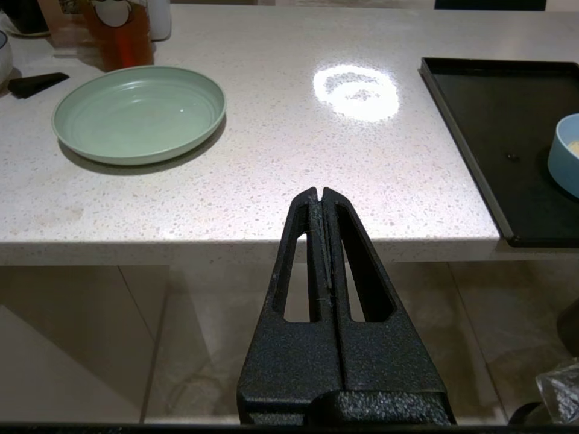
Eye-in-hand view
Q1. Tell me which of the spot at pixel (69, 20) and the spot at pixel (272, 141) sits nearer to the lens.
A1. spot at pixel (272, 141)

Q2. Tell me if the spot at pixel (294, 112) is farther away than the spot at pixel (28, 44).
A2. nope

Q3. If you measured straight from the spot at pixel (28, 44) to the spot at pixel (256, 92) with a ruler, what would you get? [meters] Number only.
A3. 0.400

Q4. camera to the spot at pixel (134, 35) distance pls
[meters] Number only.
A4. 0.531

